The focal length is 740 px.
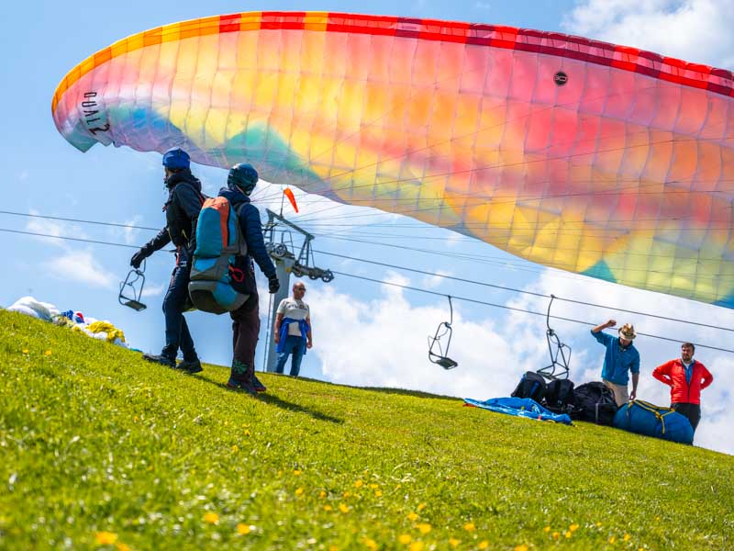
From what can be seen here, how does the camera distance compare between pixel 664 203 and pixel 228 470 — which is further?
pixel 664 203

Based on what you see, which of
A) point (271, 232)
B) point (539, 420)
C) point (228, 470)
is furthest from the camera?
point (271, 232)

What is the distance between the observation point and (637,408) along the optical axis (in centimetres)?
1193

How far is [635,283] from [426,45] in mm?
5489

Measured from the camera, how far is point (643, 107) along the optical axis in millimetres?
11289

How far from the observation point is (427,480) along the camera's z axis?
4805 millimetres

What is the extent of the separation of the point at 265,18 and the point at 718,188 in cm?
771

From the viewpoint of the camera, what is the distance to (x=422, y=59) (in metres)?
11.8

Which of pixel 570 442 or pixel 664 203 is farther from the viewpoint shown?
pixel 664 203

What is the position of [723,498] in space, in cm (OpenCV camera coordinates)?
(334, 209, 695)

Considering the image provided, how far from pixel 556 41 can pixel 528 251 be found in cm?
355

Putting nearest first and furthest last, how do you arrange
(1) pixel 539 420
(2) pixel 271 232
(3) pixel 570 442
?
(3) pixel 570 442 < (1) pixel 539 420 < (2) pixel 271 232

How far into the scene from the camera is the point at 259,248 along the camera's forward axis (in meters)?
7.15

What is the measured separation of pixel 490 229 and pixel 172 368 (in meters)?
6.81

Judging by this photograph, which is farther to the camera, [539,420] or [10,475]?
[539,420]

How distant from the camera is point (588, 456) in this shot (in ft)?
26.6

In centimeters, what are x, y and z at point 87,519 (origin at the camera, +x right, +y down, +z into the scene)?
(-100, 87, 265)

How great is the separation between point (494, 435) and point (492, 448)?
3.58ft

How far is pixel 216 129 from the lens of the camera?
1266 cm

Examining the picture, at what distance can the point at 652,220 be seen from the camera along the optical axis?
11.9 meters

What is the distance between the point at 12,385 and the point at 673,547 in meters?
4.16

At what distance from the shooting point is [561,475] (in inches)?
254

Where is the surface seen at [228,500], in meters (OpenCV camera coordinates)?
(-0.58, 0.93, 3.09)
